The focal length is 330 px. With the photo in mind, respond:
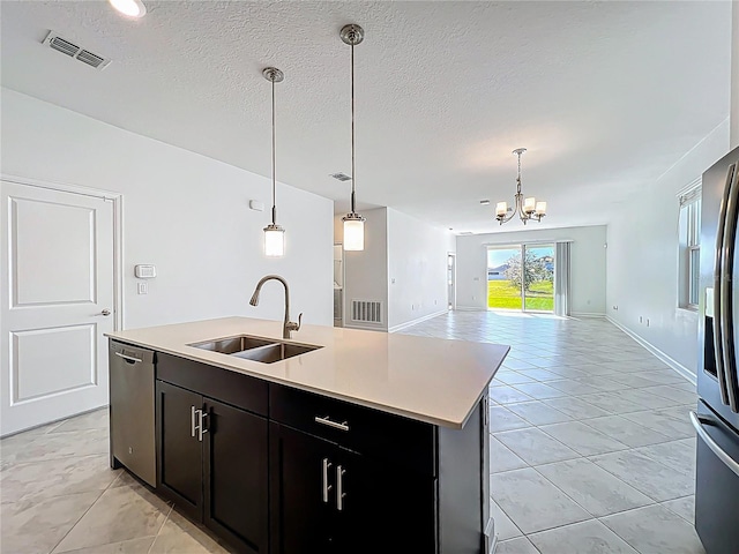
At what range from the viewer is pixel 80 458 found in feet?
7.47

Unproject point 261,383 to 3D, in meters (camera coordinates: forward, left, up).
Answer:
(1.34, 0.43, -0.43)

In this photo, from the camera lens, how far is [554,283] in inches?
389

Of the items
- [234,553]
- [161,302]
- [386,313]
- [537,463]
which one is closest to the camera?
[234,553]

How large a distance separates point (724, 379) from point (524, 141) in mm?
2805

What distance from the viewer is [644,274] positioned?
5.59 meters

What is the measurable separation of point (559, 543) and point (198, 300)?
147 inches

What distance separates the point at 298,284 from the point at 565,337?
5232 mm

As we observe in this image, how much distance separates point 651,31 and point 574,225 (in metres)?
8.68

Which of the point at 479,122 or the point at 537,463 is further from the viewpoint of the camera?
the point at 479,122

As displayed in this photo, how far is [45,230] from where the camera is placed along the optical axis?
271 centimetres

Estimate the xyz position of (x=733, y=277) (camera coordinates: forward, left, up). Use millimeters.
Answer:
(1146, -1248, -2)

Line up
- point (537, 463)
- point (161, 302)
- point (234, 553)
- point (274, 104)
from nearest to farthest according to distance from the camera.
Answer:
1. point (234, 553)
2. point (537, 463)
3. point (274, 104)
4. point (161, 302)

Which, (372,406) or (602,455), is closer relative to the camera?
(372,406)

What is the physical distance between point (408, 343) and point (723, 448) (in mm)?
1295

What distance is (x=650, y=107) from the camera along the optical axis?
2.72 metres

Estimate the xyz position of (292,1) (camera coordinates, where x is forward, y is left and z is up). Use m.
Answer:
(1.65, 0.38, 1.36)

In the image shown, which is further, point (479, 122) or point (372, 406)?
point (479, 122)

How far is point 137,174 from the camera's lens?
3283 mm

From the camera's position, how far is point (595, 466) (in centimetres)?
218

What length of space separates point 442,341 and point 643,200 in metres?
5.88

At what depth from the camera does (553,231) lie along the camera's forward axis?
9984mm

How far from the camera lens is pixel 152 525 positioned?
1.68 metres
